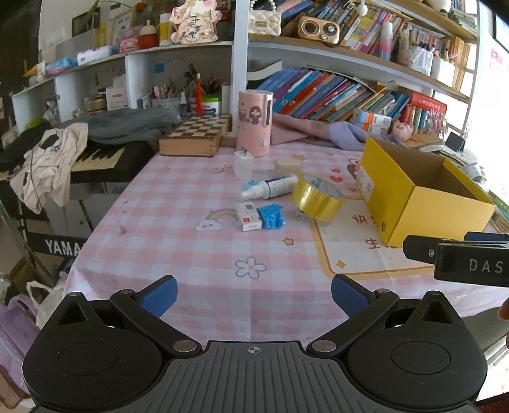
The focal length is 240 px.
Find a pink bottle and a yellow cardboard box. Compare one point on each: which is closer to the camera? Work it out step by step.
Pink bottle: pixel (255, 104), depth: about 49.8 cm
Yellow cardboard box: pixel (414, 192), depth: about 28.3 cm
Depths: 28.3 < 49.8
Closer: yellow cardboard box
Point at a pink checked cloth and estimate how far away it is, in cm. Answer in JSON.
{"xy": [260, 286], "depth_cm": 28.5}
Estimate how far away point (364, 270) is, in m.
0.312
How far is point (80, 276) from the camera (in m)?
0.281
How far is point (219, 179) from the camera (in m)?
0.485
